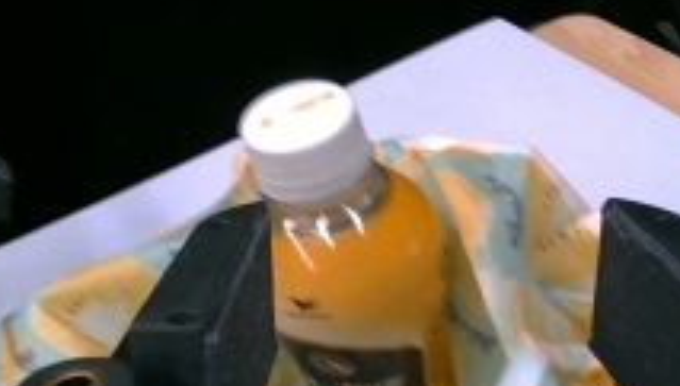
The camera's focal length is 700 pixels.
Give the depth of the bottle near x=349, y=285 relative to the camera. Tell me briefly. The camera is separated from the bottle near x=349, y=285 by 7.0 in.
Give the depth of point x=368, y=231 relative to the camera. Tell me briefly. The camera is separated from point x=368, y=231 by 7.0 in.
Give the depth of point x=193, y=126 relative to the camera. Tell me briefly. The camera is separated from point x=193, y=126 by 52.6 in.
Give the depth of point x=394, y=346 relative to the camera. Tell me briefly. The camera is separated from point x=394, y=346 by 7.5 in.
Give the depth of point x=110, y=212 relative to the camera. Tell me briefly. The camera is separated from point x=110, y=212 by 17.5 in.
